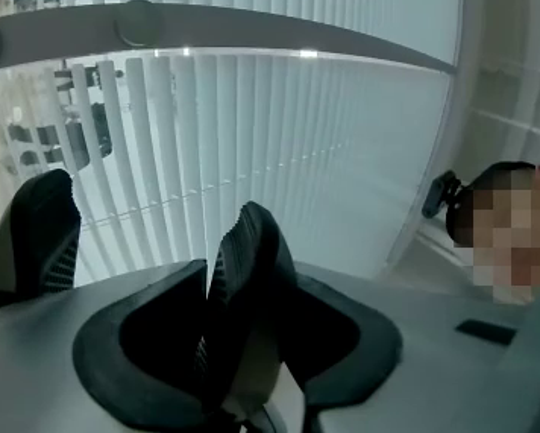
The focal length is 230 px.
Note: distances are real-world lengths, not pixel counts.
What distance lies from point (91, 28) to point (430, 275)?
7.332 ft

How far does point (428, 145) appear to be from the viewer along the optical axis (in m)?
0.902

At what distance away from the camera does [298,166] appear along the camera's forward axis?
1.180 feet

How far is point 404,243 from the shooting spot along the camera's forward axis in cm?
160.3

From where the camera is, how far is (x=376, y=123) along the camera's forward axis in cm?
46.6

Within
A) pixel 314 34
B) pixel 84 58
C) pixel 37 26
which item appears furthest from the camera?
pixel 314 34

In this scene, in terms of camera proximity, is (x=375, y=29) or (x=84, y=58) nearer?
(x=84, y=58)

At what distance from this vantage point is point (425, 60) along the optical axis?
45.7cm

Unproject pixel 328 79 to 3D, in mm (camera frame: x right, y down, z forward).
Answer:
(93, -195, 296)

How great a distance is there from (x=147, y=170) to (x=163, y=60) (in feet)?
0.369

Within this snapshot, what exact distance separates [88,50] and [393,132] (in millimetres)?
657

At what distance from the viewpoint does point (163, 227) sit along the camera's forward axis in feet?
0.865

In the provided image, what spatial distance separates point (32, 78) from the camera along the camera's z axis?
0.314 feet

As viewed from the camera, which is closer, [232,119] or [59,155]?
[59,155]

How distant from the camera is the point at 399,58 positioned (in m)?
0.357

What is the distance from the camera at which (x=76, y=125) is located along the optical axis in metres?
0.142

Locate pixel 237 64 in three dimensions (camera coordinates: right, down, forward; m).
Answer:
(-0.031, -0.156, 0.200)

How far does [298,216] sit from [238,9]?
357 mm

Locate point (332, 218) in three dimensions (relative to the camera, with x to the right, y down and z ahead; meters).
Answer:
(0.150, 0.006, 0.557)

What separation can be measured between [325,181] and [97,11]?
42.5 centimetres

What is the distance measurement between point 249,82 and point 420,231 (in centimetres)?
197.3

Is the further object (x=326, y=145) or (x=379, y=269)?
(x=379, y=269)

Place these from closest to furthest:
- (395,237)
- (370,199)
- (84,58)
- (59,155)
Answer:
(84,58), (59,155), (370,199), (395,237)
